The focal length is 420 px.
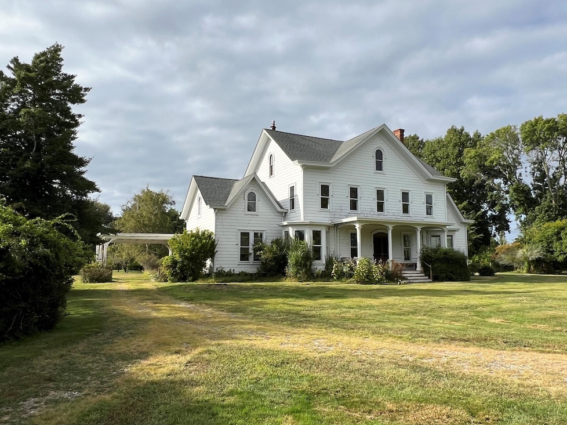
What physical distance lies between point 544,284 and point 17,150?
25.5 meters

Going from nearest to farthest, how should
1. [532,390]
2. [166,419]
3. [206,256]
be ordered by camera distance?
[166,419], [532,390], [206,256]

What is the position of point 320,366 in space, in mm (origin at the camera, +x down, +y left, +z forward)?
(2120, -507, 5725)

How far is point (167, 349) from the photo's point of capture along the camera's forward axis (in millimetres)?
6816

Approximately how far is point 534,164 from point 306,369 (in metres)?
47.9

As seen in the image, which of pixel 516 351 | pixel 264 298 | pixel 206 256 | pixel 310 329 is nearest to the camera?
pixel 516 351

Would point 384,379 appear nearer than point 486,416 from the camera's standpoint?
No

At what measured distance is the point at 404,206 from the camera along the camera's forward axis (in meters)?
27.8

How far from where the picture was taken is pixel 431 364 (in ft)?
19.3

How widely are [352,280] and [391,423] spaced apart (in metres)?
17.3

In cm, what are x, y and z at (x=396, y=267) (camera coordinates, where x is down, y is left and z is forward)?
(290, -603, 2206)

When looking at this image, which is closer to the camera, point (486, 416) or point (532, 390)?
point (486, 416)

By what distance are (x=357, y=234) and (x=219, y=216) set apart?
788 centimetres

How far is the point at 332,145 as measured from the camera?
28.5m

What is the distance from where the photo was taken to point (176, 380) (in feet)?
17.2

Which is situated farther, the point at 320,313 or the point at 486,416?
the point at 320,313

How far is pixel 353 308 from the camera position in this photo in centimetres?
1165

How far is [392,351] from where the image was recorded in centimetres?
667

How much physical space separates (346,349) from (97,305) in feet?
29.7

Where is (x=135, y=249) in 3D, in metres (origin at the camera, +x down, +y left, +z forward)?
(3.74, 15.17, 42.82)

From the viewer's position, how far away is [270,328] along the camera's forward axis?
8.77 meters

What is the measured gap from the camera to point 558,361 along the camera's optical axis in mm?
6141

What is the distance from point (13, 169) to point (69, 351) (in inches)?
539
